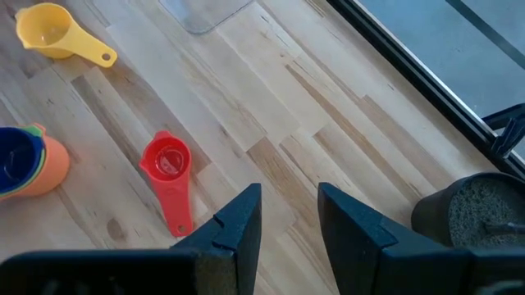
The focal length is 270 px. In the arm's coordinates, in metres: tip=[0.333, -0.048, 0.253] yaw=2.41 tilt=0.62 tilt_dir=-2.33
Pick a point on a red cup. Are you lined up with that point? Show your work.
Red cup: pixel (166, 156)
Where the gripper would land if lowered vertically: (273, 213)
Gap right in the picture ≈ -0.148 m
Gap up in the picture ≈ 0.075 m
Picture right, in the arm's axes = (cos(yaw), sin(yaw)) = (cos(2.41), sin(2.41)) = (-0.744, 0.668)
Picture up, in the arm's axes = (-sin(yaw), cos(yaw)) = (-0.668, -0.744)
Move = gap right * picture right + gap up * picture up = -0.148 * (-0.744, 0.668) + 0.075 * (-0.668, -0.744) = (0.060, -0.155) m
Goal = tip + move = (0.333, -0.048) + (0.060, -0.155) = (0.393, -0.203) m
Length of the move = sqrt(0.060^2 + (-0.155)^2) = 0.166 m
Lined up (within 0.02 m)? 0.166 >= 0.02, so no
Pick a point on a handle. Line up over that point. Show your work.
Handle: pixel (79, 42)
Where the gripper would land if lowered vertically: (273, 213)
Gap right in the picture ≈ -0.273 m
Gap up in the picture ≈ 0.231 m
Picture right, in the arm's axes = (cos(yaw), sin(yaw)) = (cos(2.41), sin(2.41)) = (-0.744, 0.668)
Picture up, in the arm's axes = (-sin(yaw), cos(yaw)) = (-0.668, -0.744)
Move = gap right * picture right + gap up * picture up = -0.273 * (-0.744, 0.668) + 0.231 * (-0.668, -0.744) = (0.049, -0.354) m
Goal = tip + move = (0.333, -0.048) + (0.049, -0.354) = (0.382, -0.402) m
Length of the move = sqrt(0.049^2 + (-0.354)^2) = 0.357 m
Lined up before the move (within 0.02 m)? 0.357 >= 0.02, so no
